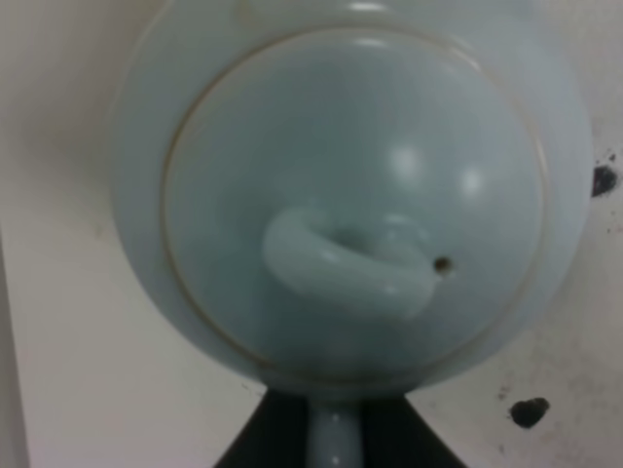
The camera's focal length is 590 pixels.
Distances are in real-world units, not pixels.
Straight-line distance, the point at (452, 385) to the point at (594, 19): 10.6cm.
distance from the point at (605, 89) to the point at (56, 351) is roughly 20.6cm
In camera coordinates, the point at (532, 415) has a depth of 17.2cm.
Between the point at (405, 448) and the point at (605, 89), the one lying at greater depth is the point at (605, 89).
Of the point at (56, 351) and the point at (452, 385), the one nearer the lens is the point at (452, 385).
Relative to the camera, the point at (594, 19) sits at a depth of 13.3cm.
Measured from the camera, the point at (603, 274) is 15.1cm away.
